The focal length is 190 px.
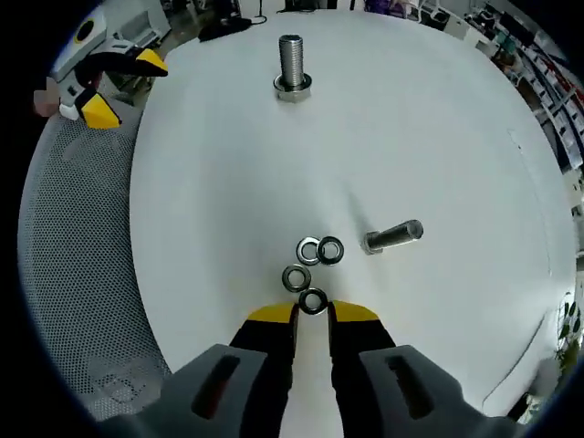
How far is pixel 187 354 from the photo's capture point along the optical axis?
0.110 metres

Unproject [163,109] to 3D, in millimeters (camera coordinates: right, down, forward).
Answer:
(-182, -141, 170)

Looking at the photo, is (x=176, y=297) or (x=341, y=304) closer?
(x=341, y=304)

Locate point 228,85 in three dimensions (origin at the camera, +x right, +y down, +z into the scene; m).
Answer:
(-0.088, -0.156, 0.173)

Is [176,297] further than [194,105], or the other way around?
[194,105]

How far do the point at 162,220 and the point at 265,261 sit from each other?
101mm

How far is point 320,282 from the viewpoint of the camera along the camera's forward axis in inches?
4.96

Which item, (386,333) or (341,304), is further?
(341,304)

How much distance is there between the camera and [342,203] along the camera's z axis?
0.454 feet

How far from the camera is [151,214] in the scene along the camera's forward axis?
0.137 meters

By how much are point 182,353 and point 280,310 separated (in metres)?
0.116

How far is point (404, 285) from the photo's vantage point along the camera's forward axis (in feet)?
0.409

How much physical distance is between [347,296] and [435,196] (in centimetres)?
11.4

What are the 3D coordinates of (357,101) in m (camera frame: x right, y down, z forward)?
(0.053, -0.118, 0.164)

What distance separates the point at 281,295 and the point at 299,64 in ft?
0.599

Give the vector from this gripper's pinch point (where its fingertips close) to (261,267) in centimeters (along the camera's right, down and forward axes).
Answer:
(-4.1, -2.1, 0.1)

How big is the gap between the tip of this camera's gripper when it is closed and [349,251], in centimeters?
3.9

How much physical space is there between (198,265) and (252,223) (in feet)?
0.180

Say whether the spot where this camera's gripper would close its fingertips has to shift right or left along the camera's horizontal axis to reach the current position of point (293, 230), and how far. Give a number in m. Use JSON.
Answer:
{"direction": "left", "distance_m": 0.019}

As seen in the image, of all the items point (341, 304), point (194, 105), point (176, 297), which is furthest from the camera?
point (194, 105)

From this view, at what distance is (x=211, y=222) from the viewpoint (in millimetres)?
136

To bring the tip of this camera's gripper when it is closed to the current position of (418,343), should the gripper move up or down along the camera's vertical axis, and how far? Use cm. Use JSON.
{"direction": "down", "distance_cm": 4.8}

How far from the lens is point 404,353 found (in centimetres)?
5.2

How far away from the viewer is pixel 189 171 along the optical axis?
0.146 metres

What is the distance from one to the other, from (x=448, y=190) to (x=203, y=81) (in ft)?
1.011

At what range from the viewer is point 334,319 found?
3.35 inches

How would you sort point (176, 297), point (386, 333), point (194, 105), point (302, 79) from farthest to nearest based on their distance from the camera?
point (194, 105), point (302, 79), point (176, 297), point (386, 333)
